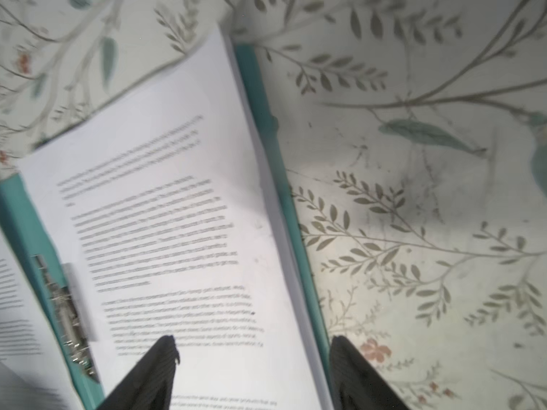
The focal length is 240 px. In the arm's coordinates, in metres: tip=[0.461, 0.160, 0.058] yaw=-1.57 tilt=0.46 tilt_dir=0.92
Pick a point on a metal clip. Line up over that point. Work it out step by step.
Metal clip: pixel (74, 338)
Where the gripper would land: (285, 281)
Error right in the picture: about -0.203 m
Error up in the picture: about -0.090 m
Picture right, in the arm's axes = (cos(yaw), sin(yaw)) = (cos(-1.57), sin(-1.57)) = (0.001, -1.000)
Picture up, in the arm's axes = (-sin(yaw), cos(yaw)) = (1.000, 0.001)
Move = error right * picture right + error up * picture up = -0.203 * (0.001, -1.000) + (-0.090) * (1.000, 0.001) = (-0.090, 0.203) m
New position = tip + move = (0.461, 0.160) + (-0.090, 0.203) = (0.371, 0.363) m
Length of the move = sqrt((-0.090)^2 + 0.203^2) = 0.222 m
Lined up before the move (within 0.02 m)? 0.222 >= 0.02, so no
